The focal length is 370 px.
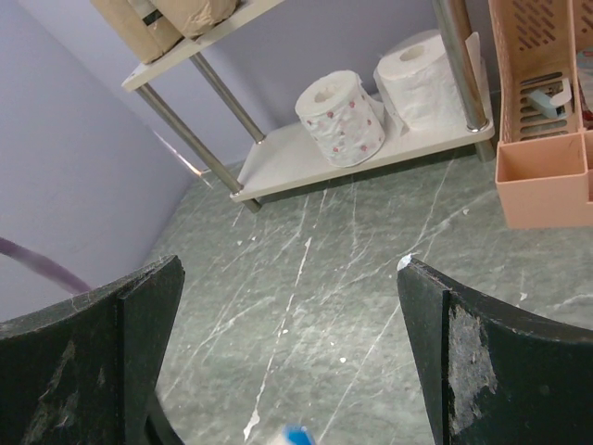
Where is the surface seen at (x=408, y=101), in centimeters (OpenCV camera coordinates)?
(15.6, -17.6, 53.9)

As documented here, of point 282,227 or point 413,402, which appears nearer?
point 413,402

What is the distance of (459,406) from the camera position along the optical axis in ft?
0.313

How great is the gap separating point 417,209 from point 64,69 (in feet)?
2.808

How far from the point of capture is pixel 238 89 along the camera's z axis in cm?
82.6

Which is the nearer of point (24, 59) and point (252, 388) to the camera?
point (252, 388)

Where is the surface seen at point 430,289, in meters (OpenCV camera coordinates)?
(0.040, 0.022, 0.115)

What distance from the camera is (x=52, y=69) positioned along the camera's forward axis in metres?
0.820

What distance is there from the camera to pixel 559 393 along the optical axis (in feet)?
0.200

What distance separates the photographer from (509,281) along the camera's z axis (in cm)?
42.4

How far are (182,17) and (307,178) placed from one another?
0.316 metres

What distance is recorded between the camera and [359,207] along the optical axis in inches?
24.99

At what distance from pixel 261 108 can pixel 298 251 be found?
1.276ft

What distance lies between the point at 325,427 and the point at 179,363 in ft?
1.020

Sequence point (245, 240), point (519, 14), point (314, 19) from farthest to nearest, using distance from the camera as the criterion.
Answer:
point (245, 240)
point (314, 19)
point (519, 14)

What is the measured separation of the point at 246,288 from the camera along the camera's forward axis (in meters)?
0.656

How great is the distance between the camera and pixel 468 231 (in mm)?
493

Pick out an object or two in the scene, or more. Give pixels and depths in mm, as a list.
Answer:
- shelf (306, 162): 690 mm
- white roll (422, 80): 505 mm
- patterned roll (339, 117): 539 mm
- orange slotted file organizer (543, 120): 536 mm
